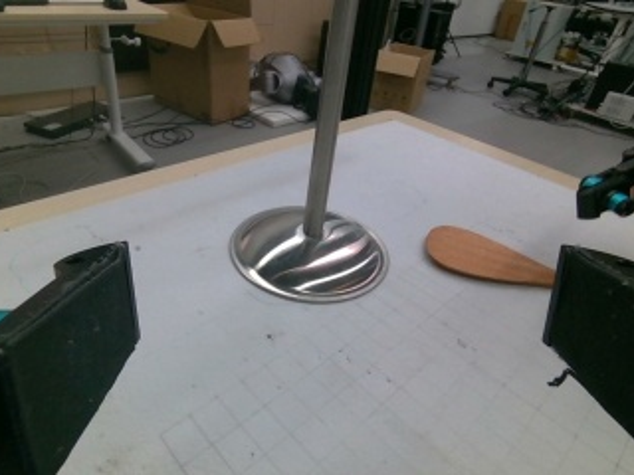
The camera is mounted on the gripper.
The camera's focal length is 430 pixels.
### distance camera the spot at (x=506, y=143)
About 2.62 m

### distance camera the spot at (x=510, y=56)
About 4.66 m

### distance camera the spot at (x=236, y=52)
About 2.27 m

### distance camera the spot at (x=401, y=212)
About 0.49 m

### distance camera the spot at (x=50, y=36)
About 2.04 m

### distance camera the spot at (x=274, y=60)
About 2.60 m

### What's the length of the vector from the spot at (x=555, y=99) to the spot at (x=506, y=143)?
About 1.06 m

